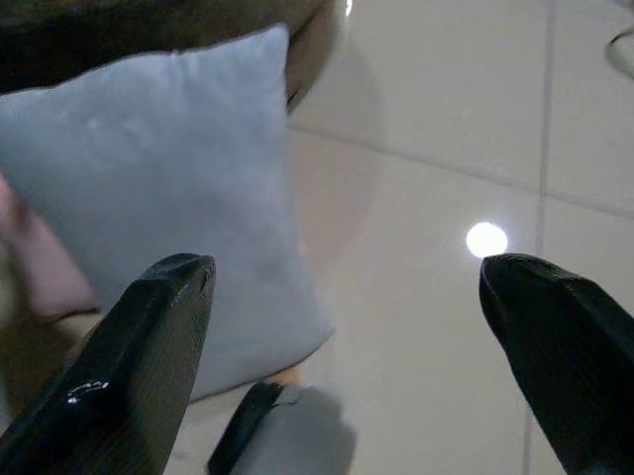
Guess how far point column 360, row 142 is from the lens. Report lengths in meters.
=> 0.74 m
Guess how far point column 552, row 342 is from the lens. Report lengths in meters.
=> 0.08 m
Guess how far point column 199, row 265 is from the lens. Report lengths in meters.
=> 0.09 m
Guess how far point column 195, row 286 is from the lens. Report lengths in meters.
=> 0.09 m
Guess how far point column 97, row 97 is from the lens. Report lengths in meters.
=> 0.32 m
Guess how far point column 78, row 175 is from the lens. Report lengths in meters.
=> 0.32 m
